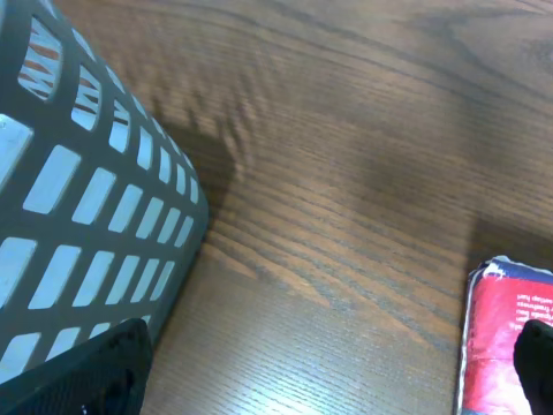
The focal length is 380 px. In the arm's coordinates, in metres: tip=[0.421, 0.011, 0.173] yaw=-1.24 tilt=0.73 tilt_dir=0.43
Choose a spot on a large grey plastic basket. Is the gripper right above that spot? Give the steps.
Large grey plastic basket: pixel (84, 202)
Going straight down, the gripper lands at: (350, 322)
Error right in the picture ≈ -0.104 m
Error up in the picture ≈ 0.049 m
Picture right, in the arm's axes = (cos(yaw), sin(yaw)) = (cos(-1.24), sin(-1.24)) = (0.325, -0.946)
Picture up, in the arm's axes = (-sin(yaw), cos(yaw)) = (0.946, 0.325)
Move = error right · picture right + error up · picture up = -0.104 · (0.325, -0.946) + 0.049 · (0.946, 0.325) = (0.013, 0.114) m
Goal = tip + move = (0.421, 0.011) + (0.013, 0.114) = (0.434, 0.125) m
Length of the move = √(0.013² + 0.114²) = 0.115 m
Lined up (within 0.02 m)? 0.115 ≥ 0.02, so no
